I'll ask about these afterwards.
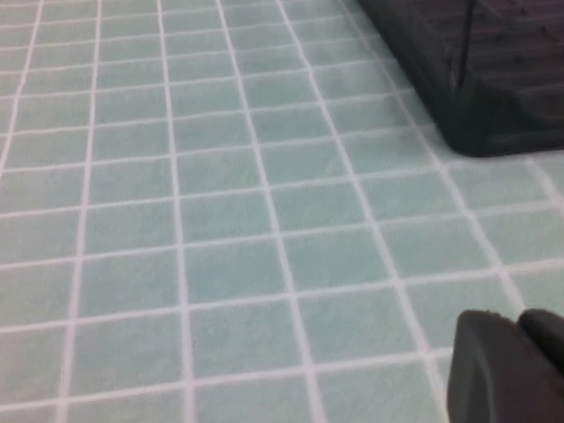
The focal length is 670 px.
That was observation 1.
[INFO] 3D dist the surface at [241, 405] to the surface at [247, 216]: 0.12m
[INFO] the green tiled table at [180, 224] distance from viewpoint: 0.37m
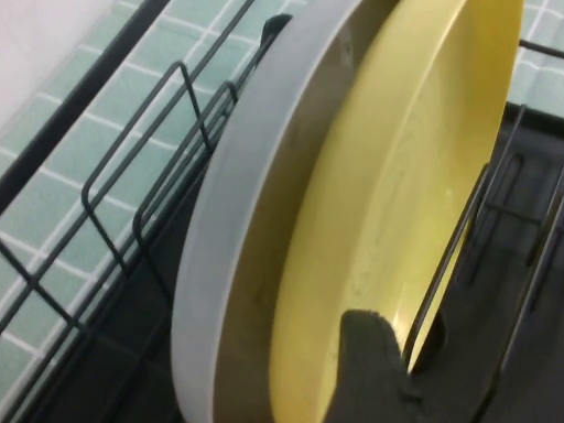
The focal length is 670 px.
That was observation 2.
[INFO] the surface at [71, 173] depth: 0.43m
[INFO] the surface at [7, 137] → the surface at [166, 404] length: 0.42m
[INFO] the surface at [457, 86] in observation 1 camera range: 0.40m
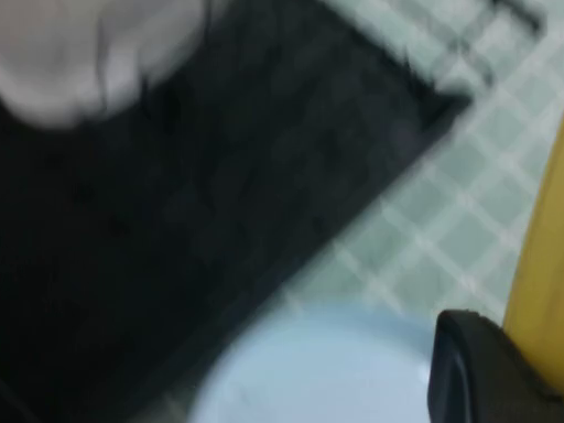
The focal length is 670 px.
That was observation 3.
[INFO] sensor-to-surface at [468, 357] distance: 0.10m
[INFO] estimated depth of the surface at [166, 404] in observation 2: 0.09m
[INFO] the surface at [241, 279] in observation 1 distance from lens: 0.33m
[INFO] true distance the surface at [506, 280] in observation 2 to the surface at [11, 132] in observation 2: 0.34m
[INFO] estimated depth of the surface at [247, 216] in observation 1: 0.37m
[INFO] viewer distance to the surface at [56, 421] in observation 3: 0.35m
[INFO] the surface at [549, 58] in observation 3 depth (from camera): 0.53m
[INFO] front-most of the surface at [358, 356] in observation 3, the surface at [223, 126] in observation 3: The surface at [358, 356] in observation 3
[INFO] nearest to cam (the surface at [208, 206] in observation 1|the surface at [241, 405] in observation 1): The surface at [241, 405] in observation 1
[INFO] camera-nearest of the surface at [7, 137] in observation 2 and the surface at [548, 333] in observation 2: The surface at [548, 333] in observation 2
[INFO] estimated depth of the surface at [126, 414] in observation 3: 0.36m
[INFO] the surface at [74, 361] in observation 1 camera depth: 0.30m
